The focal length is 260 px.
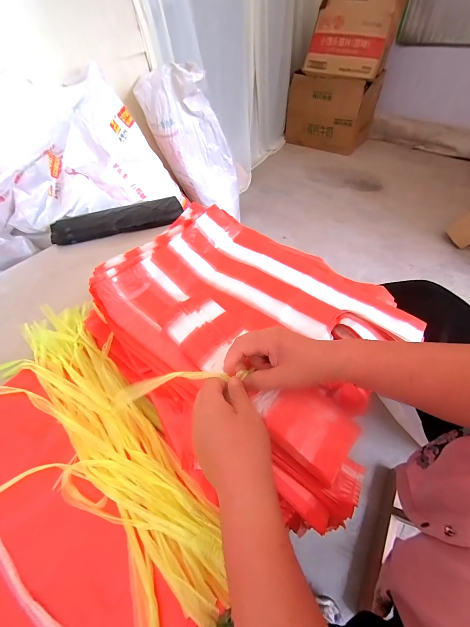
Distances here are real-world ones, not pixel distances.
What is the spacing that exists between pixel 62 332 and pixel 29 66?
2.906 ft

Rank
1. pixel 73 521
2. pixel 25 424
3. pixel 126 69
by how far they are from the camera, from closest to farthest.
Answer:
pixel 73 521 < pixel 25 424 < pixel 126 69

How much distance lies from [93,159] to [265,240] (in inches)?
29.07

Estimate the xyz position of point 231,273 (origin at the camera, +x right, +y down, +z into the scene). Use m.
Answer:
(-0.006, -0.076, 0.496)

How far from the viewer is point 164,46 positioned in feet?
3.374

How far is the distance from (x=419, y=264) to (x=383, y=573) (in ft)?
3.932

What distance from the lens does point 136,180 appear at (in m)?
0.965

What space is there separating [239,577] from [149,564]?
149 millimetres

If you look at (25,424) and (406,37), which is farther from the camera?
(406,37)

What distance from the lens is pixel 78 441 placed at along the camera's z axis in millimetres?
352

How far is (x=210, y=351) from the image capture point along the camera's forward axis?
0.361 metres

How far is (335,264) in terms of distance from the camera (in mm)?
1252

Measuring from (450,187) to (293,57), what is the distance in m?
1.352

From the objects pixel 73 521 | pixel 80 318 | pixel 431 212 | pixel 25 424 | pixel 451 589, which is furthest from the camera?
pixel 431 212

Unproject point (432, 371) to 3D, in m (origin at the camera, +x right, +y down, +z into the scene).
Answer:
(0.222, 0.065, 0.291)

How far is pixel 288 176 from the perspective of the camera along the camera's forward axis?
1745 mm

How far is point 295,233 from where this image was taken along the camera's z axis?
1.389 meters

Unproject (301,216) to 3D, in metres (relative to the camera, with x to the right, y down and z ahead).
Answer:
(0.383, -0.555, 1.483)

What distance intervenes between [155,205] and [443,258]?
1258mm

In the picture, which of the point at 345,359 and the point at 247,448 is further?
the point at 345,359

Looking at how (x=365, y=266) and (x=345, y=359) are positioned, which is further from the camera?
(x=365, y=266)

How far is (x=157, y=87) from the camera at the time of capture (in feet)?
2.966

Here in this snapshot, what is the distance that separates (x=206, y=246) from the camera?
1.712 feet
